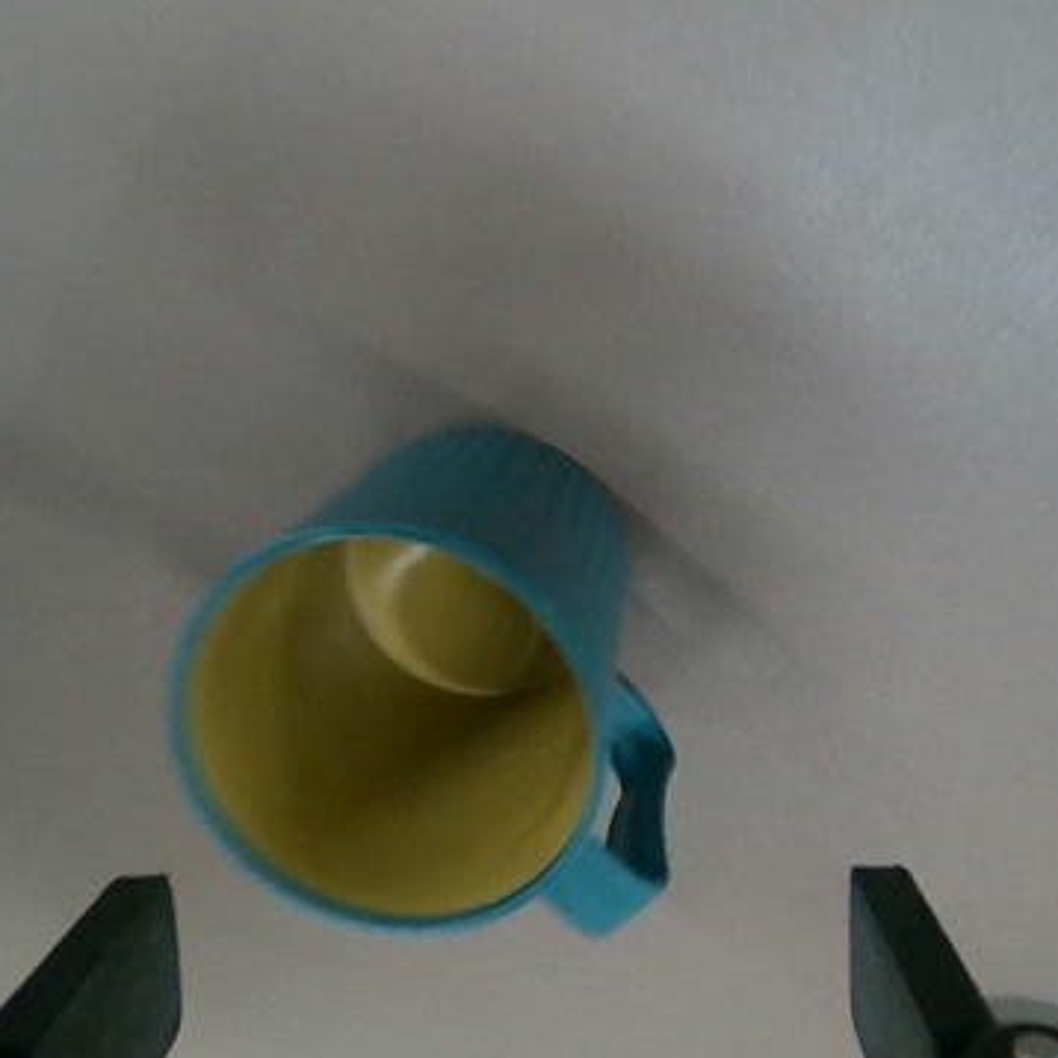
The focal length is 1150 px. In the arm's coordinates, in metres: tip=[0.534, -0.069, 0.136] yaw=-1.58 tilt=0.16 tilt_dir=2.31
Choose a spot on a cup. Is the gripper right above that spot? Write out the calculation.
Cup: at (409, 719)
Spot straight below the gripper: (603, 596)
Offset right in the image ≈ -0.045 m
Offset up in the image ≈ -0.024 m
Image right, in the arm's axes = (cos(yaw), sin(yaw)) = (cos(-1.58), sin(-1.58)) = (-0.009, -1.000)
Image up, in the arm's axes = (-sin(yaw), cos(yaw)) = (1.000, -0.009)
Move = offset right · image right + offset up · image up = -0.045 · (-0.009, -1.000) + (-0.024) · (1.000, -0.009) = (-0.024, 0.045) m
Goal = tip + move = (0.534, -0.069) + (-0.024, 0.045) = (0.510, -0.024) m
Distance to move = √((-0.024)² + 0.045²) = 0.051 m
Lined up (within 0.02 m)? 0.051 ≥ 0.02, so no
